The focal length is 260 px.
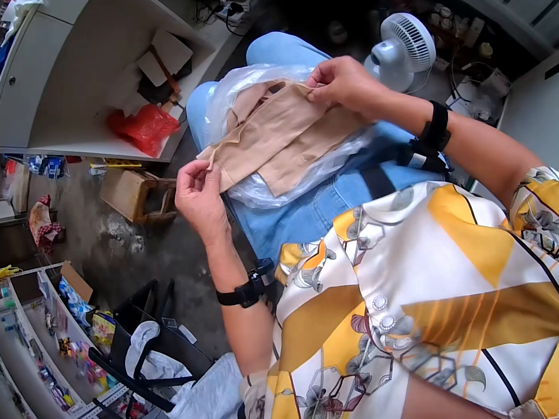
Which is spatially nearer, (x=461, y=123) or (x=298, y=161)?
(x=461, y=123)

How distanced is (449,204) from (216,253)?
30.1 cm

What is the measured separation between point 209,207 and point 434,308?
0.302 meters

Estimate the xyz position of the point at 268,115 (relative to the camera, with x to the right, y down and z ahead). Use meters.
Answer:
(-0.019, -0.148, 0.380)

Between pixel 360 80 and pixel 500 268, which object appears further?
pixel 360 80

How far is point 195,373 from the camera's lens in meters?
0.881

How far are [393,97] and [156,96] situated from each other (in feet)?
3.961

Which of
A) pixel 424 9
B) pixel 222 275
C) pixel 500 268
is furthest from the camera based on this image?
pixel 424 9

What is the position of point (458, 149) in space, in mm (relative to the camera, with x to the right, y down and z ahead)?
(220, -74, 250)

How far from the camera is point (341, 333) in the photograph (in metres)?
0.215

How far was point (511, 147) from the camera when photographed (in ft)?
0.667

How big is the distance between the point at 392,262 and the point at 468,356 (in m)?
0.123

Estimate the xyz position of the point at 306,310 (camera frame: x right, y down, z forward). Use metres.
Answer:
(0.028, 0.107, 0.252)

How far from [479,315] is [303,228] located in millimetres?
256

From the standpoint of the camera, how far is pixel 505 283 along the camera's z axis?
0.132 meters

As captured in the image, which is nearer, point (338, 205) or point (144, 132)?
point (338, 205)

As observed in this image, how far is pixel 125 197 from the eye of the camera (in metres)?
0.971

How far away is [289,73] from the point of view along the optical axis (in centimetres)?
33.3

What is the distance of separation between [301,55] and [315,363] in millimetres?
453

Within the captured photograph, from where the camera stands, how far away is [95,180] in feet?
5.219

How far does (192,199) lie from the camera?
35.4cm

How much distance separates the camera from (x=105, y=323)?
150.2 centimetres

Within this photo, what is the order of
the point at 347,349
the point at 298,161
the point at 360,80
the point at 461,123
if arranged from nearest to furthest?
the point at 347,349, the point at 461,123, the point at 360,80, the point at 298,161
